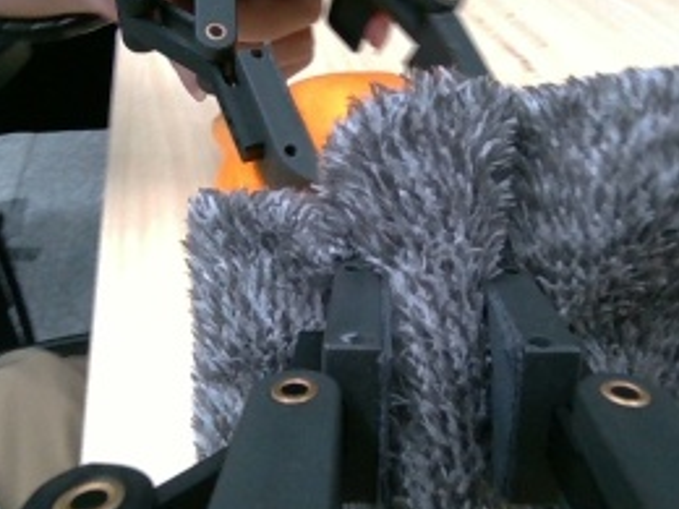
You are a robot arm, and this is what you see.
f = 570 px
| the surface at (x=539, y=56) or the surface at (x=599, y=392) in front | the surface at (x=599, y=392) |
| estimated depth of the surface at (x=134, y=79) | 39 centimeters |
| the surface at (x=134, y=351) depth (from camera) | 23 centimeters |
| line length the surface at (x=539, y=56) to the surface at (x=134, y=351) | 31 centimeters |
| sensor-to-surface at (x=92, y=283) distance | 121 centimeters |
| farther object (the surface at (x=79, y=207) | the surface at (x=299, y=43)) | the surface at (x=79, y=207) |
